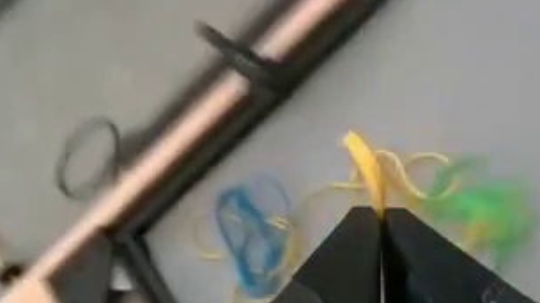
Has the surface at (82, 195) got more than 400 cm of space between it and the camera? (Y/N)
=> N
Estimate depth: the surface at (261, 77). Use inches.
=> 14.8 in or so.
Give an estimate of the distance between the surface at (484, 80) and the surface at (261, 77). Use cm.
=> Around 14.1 cm, point to point.
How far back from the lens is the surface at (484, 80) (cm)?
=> That's 33.7 cm.
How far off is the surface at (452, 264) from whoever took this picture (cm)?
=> 7.8 cm, roughly.
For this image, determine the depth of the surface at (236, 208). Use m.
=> Roughly 0.397 m.
